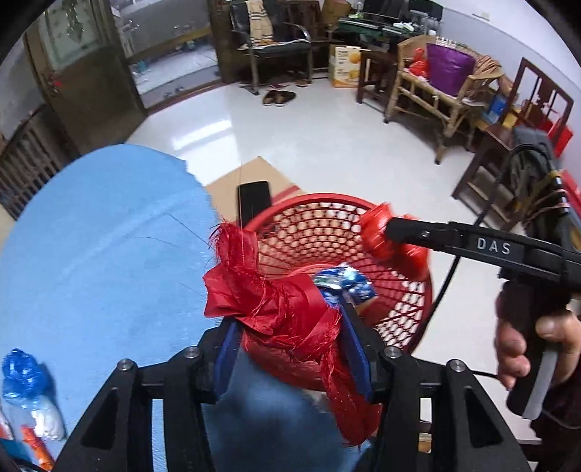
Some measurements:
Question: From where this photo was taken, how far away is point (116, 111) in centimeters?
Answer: 134.9

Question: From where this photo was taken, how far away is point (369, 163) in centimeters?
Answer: 118.2

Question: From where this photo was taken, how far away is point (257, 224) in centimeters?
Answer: 28.1

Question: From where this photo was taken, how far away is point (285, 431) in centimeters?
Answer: 14.5

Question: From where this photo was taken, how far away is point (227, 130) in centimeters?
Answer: 145.6

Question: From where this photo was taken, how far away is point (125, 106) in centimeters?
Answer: 144.6

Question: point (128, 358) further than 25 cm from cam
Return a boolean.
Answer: false

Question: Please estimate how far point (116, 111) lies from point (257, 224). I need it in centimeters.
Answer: 212.2

